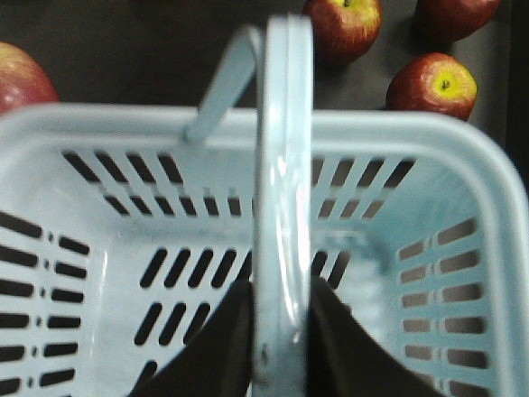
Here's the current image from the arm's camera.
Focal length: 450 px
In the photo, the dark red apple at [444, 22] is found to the right of the gripper.
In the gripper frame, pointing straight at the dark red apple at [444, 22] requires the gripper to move up.
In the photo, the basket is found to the left of the gripper.
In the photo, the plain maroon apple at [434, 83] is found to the right of the gripper.
